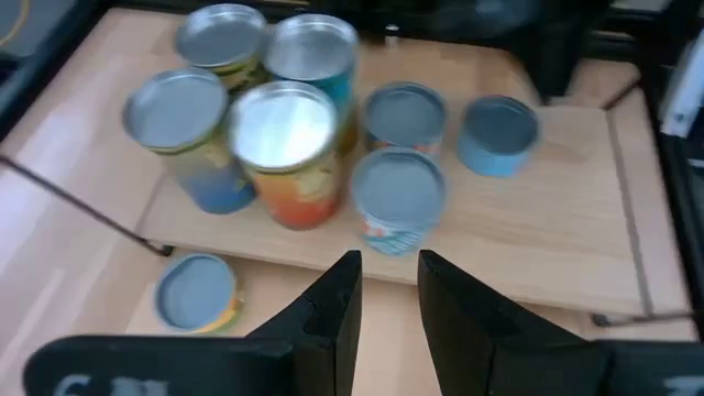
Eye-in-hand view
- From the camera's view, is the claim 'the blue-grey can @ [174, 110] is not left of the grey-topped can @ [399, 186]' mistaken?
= yes
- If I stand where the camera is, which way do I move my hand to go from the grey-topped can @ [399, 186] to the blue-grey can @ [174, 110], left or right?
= left
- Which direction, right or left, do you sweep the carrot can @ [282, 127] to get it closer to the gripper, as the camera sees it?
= right
